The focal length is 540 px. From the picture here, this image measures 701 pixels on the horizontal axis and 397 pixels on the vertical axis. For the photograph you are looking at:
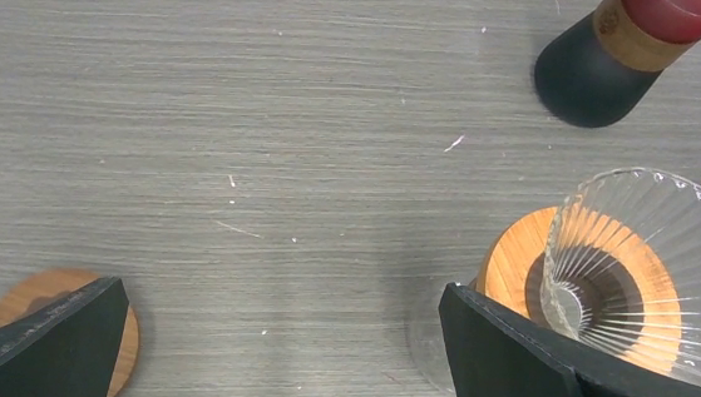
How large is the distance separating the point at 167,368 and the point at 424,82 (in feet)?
1.03

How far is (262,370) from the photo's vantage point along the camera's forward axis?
14.48 inches

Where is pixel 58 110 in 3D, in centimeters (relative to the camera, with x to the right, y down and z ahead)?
(-23.2, -7.0, 41.0)

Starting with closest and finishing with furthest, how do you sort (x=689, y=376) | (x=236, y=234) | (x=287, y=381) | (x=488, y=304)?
1. (x=488, y=304)
2. (x=689, y=376)
3. (x=287, y=381)
4. (x=236, y=234)

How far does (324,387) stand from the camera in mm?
372

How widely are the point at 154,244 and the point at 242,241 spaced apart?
0.07 metres

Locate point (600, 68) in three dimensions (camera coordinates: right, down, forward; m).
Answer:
(0.190, -0.099, 0.445)

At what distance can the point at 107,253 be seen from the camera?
37.6 centimetres

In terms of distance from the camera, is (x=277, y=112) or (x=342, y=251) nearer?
(x=342, y=251)

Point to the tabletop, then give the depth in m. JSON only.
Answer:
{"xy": [258, 115], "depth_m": 0.442}

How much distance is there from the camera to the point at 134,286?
0.37 m

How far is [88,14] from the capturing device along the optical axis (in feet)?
1.47

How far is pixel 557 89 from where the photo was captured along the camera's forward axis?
0.48 metres

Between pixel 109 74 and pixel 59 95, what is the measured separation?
43 mm

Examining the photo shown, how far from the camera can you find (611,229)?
28.0 centimetres

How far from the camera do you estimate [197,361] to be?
361mm

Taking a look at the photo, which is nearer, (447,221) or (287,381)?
(287,381)

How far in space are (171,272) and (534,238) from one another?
24.5 centimetres

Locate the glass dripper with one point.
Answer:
[679,272]
